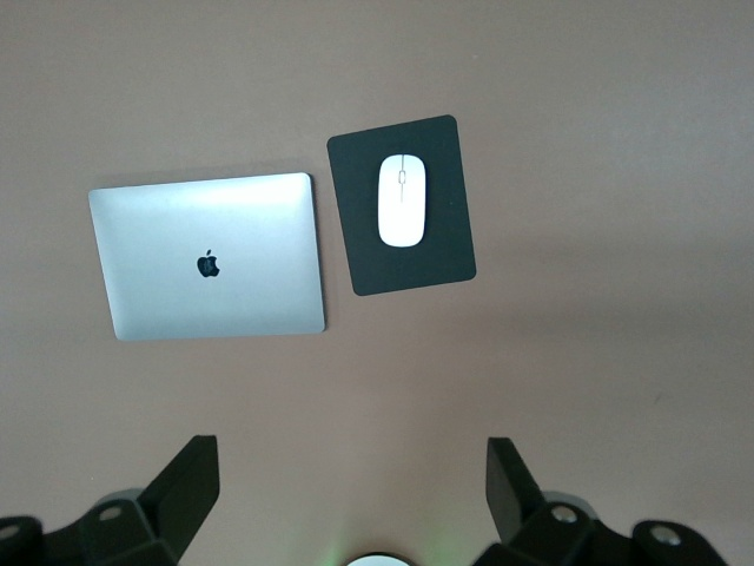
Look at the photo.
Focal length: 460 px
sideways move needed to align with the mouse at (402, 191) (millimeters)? right by 36
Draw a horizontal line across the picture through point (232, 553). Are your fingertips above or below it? above
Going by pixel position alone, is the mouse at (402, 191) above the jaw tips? yes
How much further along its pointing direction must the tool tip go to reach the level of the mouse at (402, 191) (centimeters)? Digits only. 41
